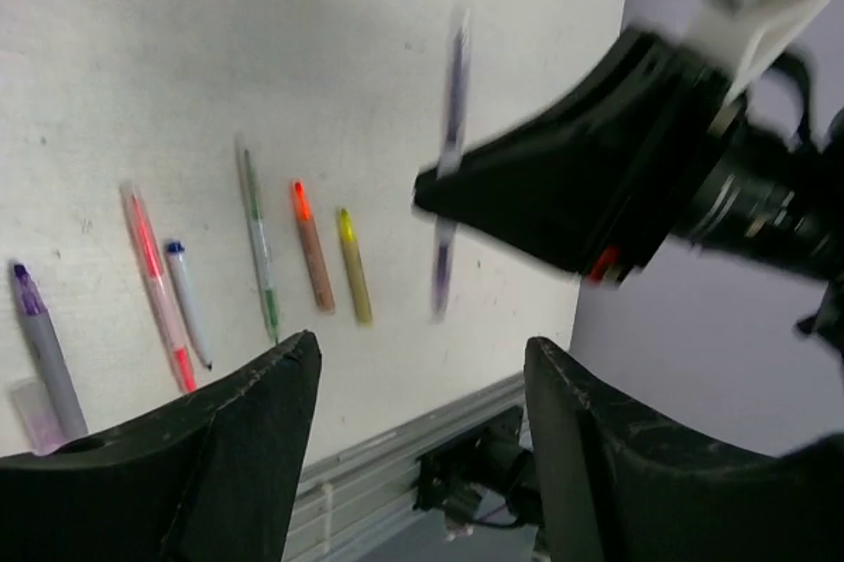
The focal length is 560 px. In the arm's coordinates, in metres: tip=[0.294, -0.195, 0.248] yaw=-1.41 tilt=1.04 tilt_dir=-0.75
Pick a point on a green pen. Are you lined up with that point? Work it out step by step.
Green pen: at (247, 174)
Where the gripper would land if it went straight down: (71, 231)
Gap right in the picture: about 0.103 m
Gap up in the picture: about 0.019 m
Picture right, in the arm's axes = (cos(yaw), sin(yaw)) = (cos(-1.41), sin(-1.41)) = (0.160, -0.987)
Picture up, in the arm's axes = (-sin(yaw), cos(yaw)) = (0.987, 0.160)
Move = gap right * picture right + gap up * picture up = 0.103 * (0.160, -0.987) + 0.019 * (0.987, 0.160) = (0.035, -0.099) m
New position = tip + move = (0.294, -0.195) + (0.035, -0.099) = (0.329, -0.294) m
Length of the move = sqrt(0.035^2 + (-0.099)^2) = 0.105 m
Lined up (within 0.02 m)? 0.105 >= 0.02, so no
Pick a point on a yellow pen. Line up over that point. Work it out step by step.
Yellow pen: at (347, 236)
Where the gripper would land if it went straight down: (71, 231)
Gap right in the picture: about 0.182 m
Gap up in the picture: about -0.037 m
Picture right, in the arm's axes = (cos(yaw), sin(yaw)) = (cos(-1.41), sin(-1.41)) = (0.160, -0.987)
Picture up, in the arm's axes = (-sin(yaw), cos(yaw)) = (0.987, 0.160)
Move = gap right * picture right + gap up * picture up = 0.182 * (0.160, -0.987) + (-0.037) * (0.987, 0.160) = (-0.007, -0.186) m
New position = tip + move = (0.294, -0.195) + (-0.007, -0.186) = (0.287, -0.381) m
Length of the move = sqrt((-0.007)^2 + (-0.186)^2) = 0.186 m
Lined up to begin with (within 0.02 m)? 0.186 >= 0.02, so no
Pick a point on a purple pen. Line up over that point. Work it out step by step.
Purple pen: at (34, 315)
Where the gripper would land if it went straight down: (71, 231)
Gap right in the picture: about -0.026 m
Gap up in the picture: about -0.036 m
Picture right, in the arm's axes = (cos(yaw), sin(yaw)) = (cos(-1.41), sin(-1.41)) = (0.160, -0.987)
Picture up, in the arm's axes = (-sin(yaw), cos(yaw)) = (0.987, 0.160)
Move = gap right * picture right + gap up * picture up = -0.026 * (0.160, -0.987) + (-0.036) * (0.987, 0.160) = (-0.040, 0.020) m
New position = tip + move = (0.294, -0.195) + (-0.040, 0.020) = (0.254, -0.175) m
Length of the move = sqrt((-0.040)^2 + 0.020^2) = 0.045 m
Lined up to begin with (within 0.02 m)? 0.045 >= 0.02, so no
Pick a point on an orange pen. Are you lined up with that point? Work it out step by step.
Orange pen: at (314, 254)
Where the gripper would land if it went straight down: (71, 231)
Gap right in the picture: about 0.148 m
Gap up in the picture: about -0.044 m
Picture right, in the arm's axes = (cos(yaw), sin(yaw)) = (cos(-1.41), sin(-1.41)) = (0.160, -0.987)
Picture up, in the arm's axes = (-sin(yaw), cos(yaw)) = (0.987, 0.160)
Move = gap right * picture right + gap up * picture up = 0.148 * (0.160, -0.987) + (-0.044) * (0.987, 0.160) = (-0.020, -0.153) m
New position = tip + move = (0.294, -0.195) + (-0.020, -0.153) = (0.274, -0.348) m
Length of the move = sqrt((-0.020)^2 + (-0.153)^2) = 0.154 m
Lined up (within 0.02 m)? 0.154 >= 0.02, so no
